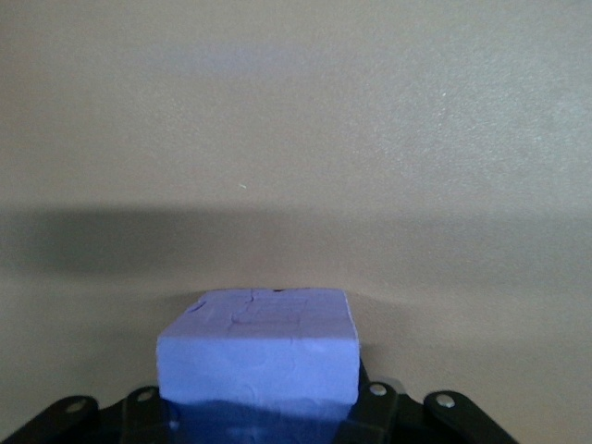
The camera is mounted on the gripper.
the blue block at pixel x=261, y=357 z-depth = 10.4 centimeters
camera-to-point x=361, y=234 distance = 15.6 centimeters
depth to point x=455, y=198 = 15.1 centimeters
